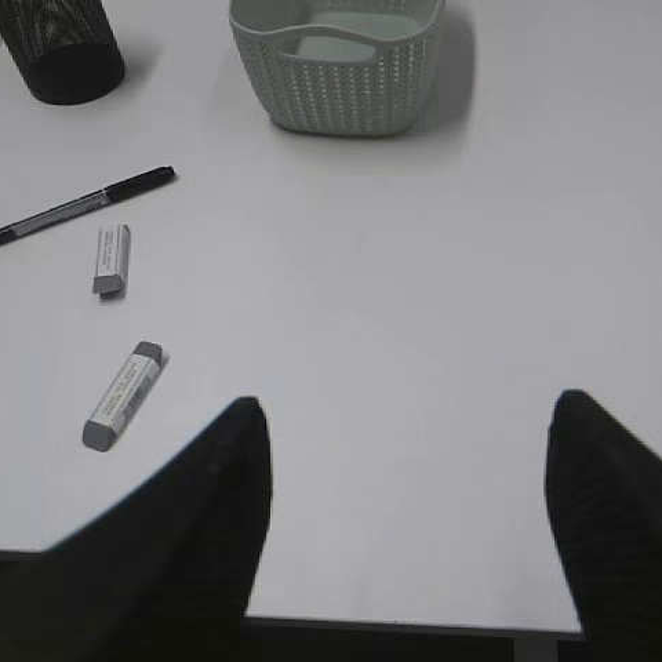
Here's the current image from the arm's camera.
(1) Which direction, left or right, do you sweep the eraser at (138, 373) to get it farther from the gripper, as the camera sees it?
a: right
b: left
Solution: b
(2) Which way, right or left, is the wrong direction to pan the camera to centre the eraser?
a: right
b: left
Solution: a
